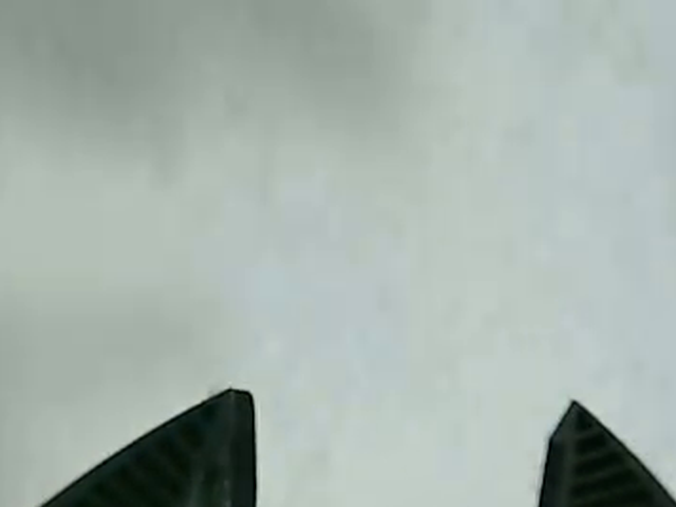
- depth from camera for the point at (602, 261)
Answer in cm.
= 18.9
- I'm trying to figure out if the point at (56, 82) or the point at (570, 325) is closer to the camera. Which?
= point at (56, 82)
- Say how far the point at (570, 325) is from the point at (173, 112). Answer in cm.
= 9.6
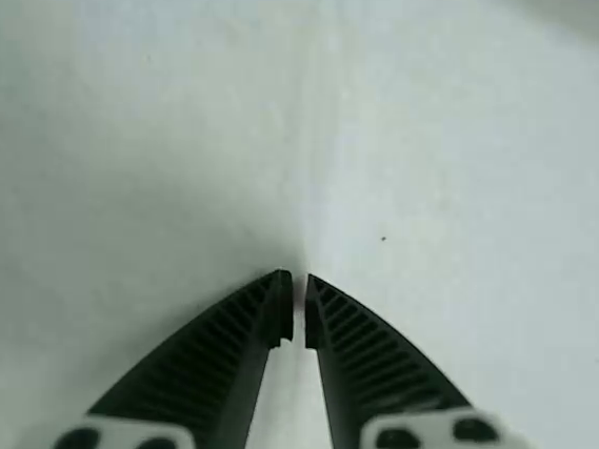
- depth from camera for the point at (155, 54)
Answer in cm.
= 10.9
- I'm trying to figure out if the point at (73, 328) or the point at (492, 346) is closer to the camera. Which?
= point at (73, 328)
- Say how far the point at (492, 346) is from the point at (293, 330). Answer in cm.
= 6.3
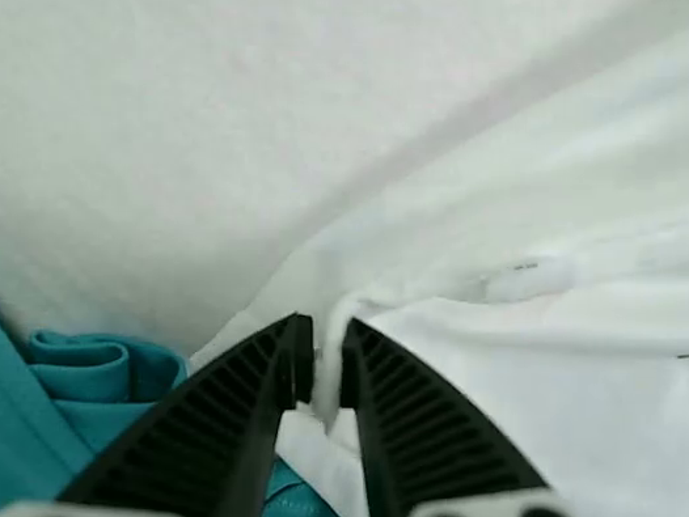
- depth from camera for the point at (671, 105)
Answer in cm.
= 13.0
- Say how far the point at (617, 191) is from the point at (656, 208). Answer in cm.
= 1.0
